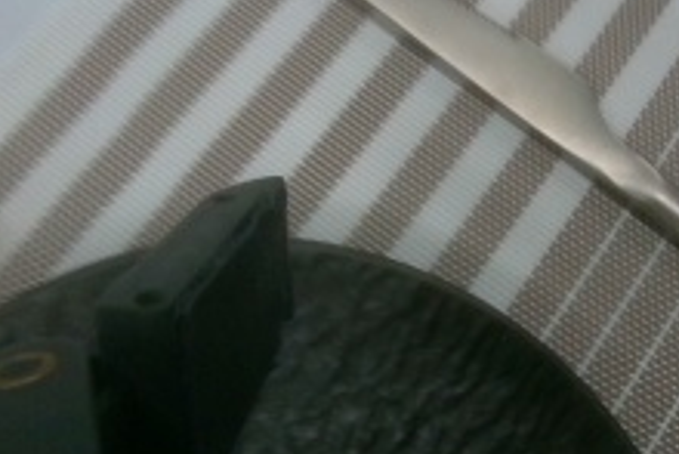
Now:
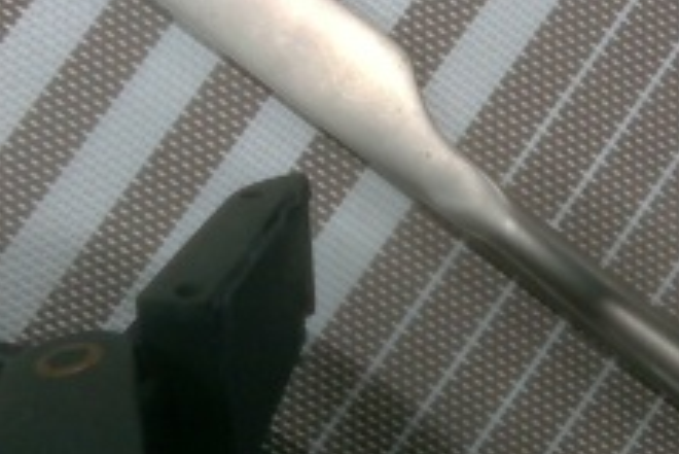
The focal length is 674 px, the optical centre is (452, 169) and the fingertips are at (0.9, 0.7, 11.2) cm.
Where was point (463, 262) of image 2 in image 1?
[629, 225]
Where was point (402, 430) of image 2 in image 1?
[591, 348]
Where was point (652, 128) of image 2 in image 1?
out of view
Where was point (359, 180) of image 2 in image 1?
[555, 167]
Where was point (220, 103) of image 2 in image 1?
[461, 115]
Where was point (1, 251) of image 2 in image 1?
[313, 213]
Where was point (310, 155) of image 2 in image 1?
[521, 150]
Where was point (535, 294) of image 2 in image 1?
out of view
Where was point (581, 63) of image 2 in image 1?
out of view
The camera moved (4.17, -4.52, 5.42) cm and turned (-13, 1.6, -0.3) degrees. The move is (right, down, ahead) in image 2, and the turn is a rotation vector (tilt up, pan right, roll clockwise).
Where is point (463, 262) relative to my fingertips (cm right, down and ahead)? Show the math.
In image 1: (629, 225)
Lens distortion: small
With the camera's turn undone = (629, 225) rotated by (13, -1.6, 0.3) degrees = (610, 72)
Shift in y = 72 - 262 = -190 px
Pixels from centre = 72 - 169 = -97 px
Depth = (focal length × move down - pixels from centre × move ahead) / shift = (674 × (-4.52) - (-97) × 5.42) / (-190) = (-3046.48 - (-525.74)) / (-190) = -2520.74 / (-190) = 13.3 cm
Right of the camera = (x - centre x) × depth / focal length = (463 - 452) × 13.3 / 674 = 0.2 cm
Down from the camera = (y - centre y) × depth / focal length = (262 - 169) × 13.3 / 674 = 1.8 cm
From the fingertips = (right, down, depth) - fingertips = (0.2, 1.8, 13.3) - (0.9, 0.7, 11.2) = (-0.7, 1.1, 2.1) cm
Would the fingertips close on that exact spot? no
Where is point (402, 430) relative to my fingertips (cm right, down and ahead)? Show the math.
In image 1: (591, 348)
Lens distortion: small
With the camera's turn undone = (591, 348) rotated by (13, -1.6, 0.3) degrees = (567, 191)
Shift in y = 191 - 430 = -239 px
Pixels from centre = 191 - 169 = 22 px
Depth = (focal length × move down - pixels from centre × move ahead) / shift = (674 × (-4.52) - 22 × 5.42) / (-239) = (-3046.48 - 119.24) / (-239) = -3165.72 / (-239) = 13.2 cm
Right of the camera = (x - centre x) × depth / focal length = (402 - 452) × 13.2 / 674 = -1.0 cm
Down from the camera = (y - centre y) × depth / focal length = (430 - 169) × 13.2 / 674 = 5.1 cm
From the fingertips = (right, down, depth) - fingertips = (-1.0, 5.1, 13.2) - (0.9, 0.7, 11.2) = (-1.9, 4.4, 2.0) cm
Would the fingertips close on that exact spot? no
